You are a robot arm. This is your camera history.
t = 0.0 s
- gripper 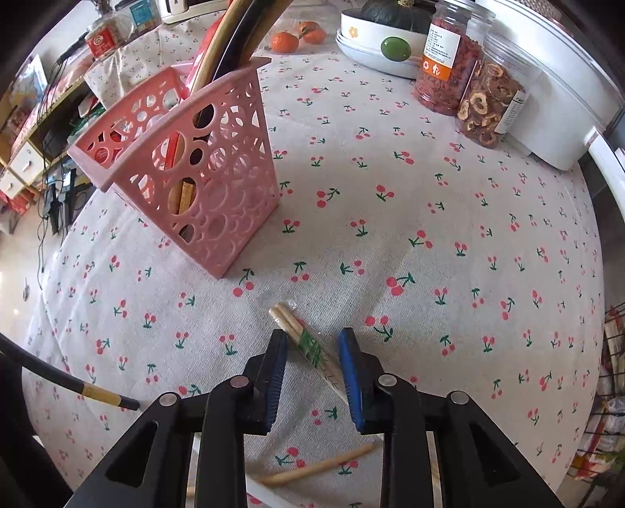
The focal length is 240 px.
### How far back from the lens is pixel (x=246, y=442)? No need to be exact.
About 0.11 m.

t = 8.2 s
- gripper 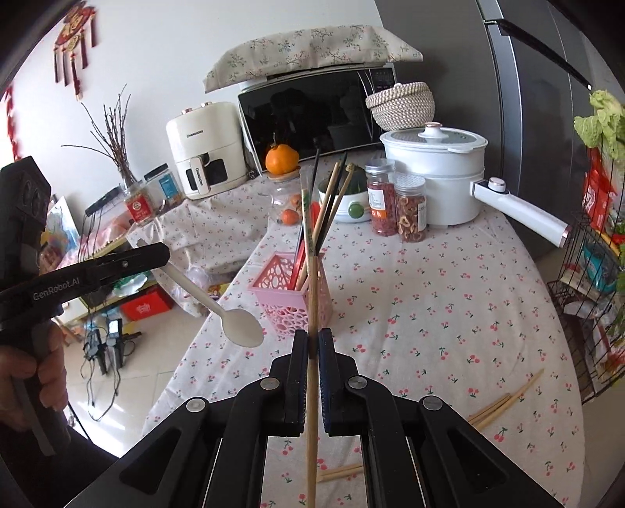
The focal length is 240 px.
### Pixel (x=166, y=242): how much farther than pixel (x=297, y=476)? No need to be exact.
0.51 m.

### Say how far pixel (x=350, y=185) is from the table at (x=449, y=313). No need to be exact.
Roughly 0.34 m.

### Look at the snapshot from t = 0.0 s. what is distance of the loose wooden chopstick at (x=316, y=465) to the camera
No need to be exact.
Roughly 0.10 m from the viewpoint.

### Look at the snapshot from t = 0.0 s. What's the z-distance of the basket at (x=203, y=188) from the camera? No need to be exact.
That's 0.09 m.

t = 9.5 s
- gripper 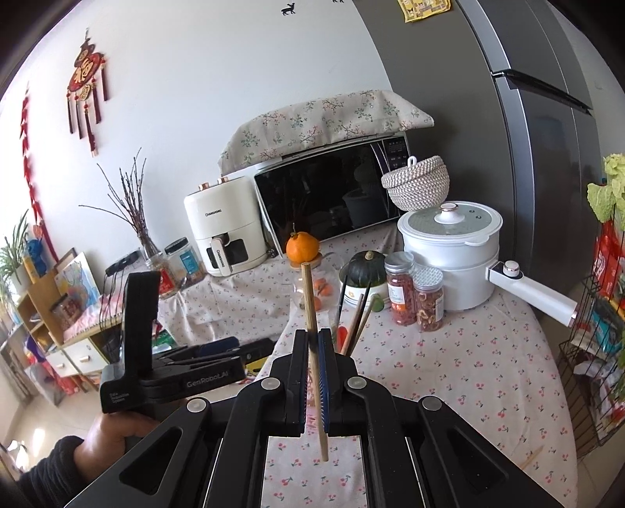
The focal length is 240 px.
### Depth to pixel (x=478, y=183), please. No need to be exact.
Around 0.57 m.

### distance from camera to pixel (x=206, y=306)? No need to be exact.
It's about 0.74 m away.

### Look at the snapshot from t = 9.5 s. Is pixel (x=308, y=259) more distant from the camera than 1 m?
no

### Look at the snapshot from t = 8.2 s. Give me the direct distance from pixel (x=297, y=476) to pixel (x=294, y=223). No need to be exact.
Around 0.52 m.

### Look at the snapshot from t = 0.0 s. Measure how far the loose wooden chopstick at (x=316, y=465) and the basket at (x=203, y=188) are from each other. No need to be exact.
roughly 0.15 m

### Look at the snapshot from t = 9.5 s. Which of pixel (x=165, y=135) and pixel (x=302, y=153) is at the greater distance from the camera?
Pixel (x=165, y=135) is further away.

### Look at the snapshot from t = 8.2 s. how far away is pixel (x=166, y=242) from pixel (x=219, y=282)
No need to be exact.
The distance is about 0.24 m.

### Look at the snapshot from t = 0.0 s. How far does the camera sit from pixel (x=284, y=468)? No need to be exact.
Looks like 0.10 m.

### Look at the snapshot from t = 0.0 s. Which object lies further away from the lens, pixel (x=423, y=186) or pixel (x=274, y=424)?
Pixel (x=423, y=186), I'd say.

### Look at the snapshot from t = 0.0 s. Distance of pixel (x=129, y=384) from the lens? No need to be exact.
The camera is 0.11 m from pixel (x=129, y=384).

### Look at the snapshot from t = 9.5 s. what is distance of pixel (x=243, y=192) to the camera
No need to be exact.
Depth: 0.69 m.

